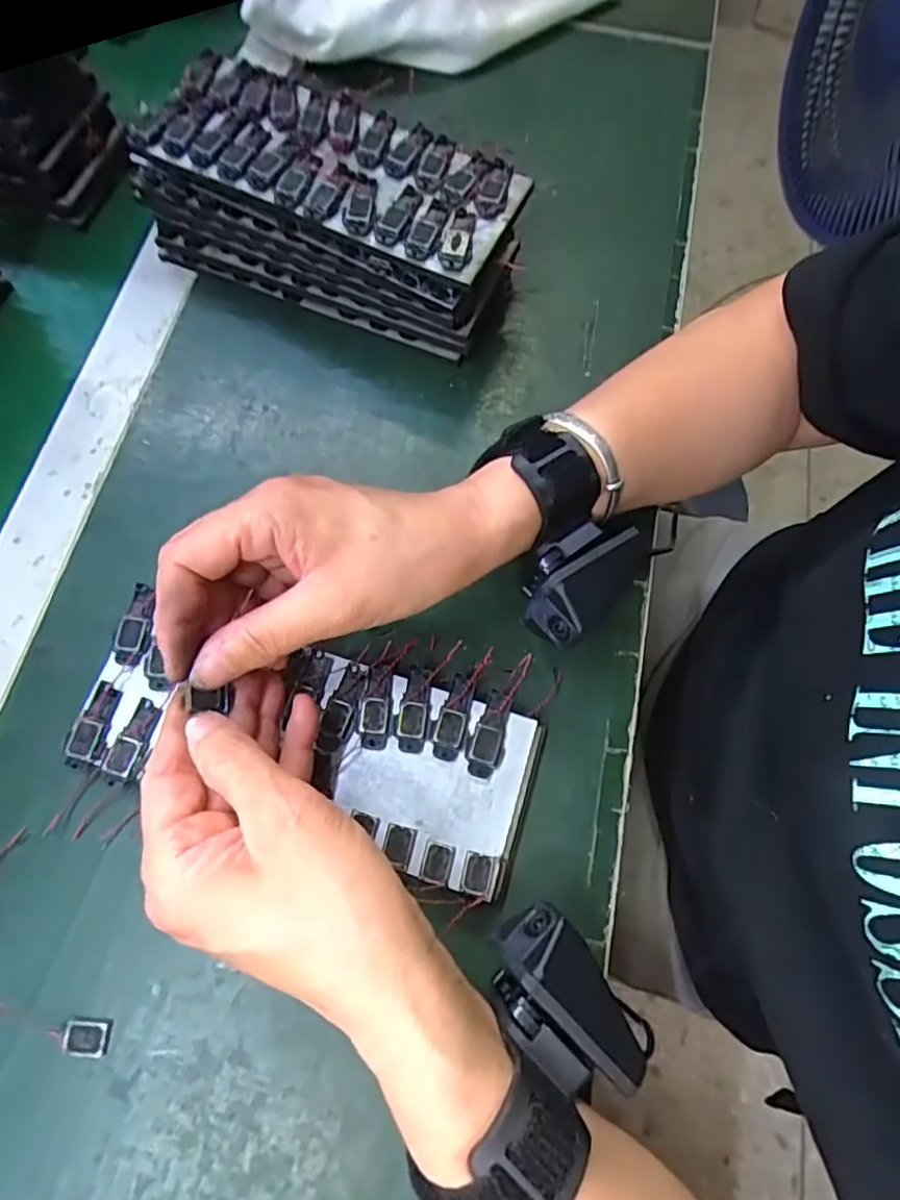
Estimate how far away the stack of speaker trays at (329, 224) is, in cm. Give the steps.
Endpoints: (128, 130), (507, 262)
Physical span ≈ 23.4 cm
Span in the image = √((507 - 128)² + (262 - 130)²) = 401 px
Focal length ≈ 640 px
Distance from the camera = focal length · physical span / span in the image = 640 · 23.4 / 401 = 37.3 cm
